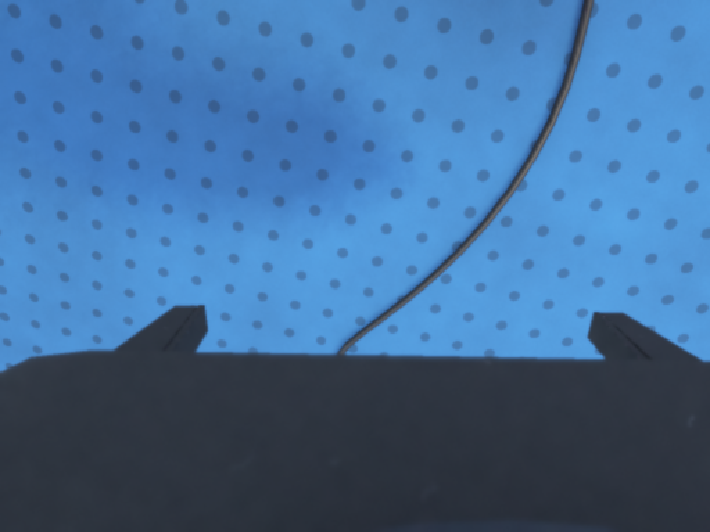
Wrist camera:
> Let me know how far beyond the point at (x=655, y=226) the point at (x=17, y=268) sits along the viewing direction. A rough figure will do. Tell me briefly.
Something like 37 millimetres.
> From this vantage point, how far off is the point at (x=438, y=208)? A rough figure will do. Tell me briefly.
Roughly 217 millimetres from the viewpoint.
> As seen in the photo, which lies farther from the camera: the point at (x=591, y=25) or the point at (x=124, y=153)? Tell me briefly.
The point at (x=124, y=153).
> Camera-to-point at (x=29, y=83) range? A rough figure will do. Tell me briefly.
I'd estimate 208 millimetres.
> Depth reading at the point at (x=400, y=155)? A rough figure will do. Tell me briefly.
Close to 208 millimetres.
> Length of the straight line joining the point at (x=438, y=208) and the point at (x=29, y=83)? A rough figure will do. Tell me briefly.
They're about 203 millimetres apart.
